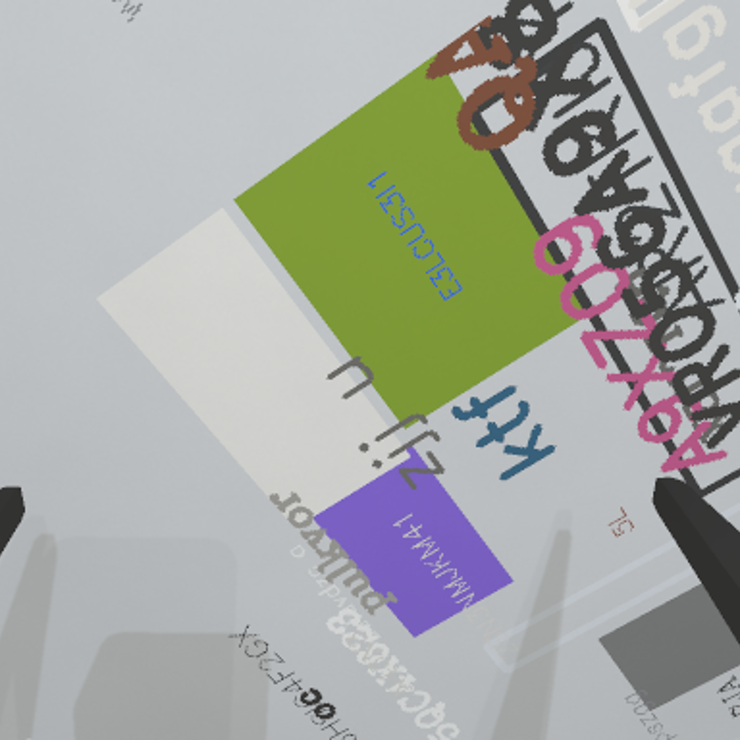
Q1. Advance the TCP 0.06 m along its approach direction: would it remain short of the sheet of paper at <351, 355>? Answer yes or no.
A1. no

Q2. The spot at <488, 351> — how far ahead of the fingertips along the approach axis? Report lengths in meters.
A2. 0.026

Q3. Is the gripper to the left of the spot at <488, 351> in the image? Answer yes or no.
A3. yes

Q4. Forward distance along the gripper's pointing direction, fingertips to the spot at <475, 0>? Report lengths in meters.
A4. 0.027

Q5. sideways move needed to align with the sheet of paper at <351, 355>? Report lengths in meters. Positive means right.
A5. 0.002

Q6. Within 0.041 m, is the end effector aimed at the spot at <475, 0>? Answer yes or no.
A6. no

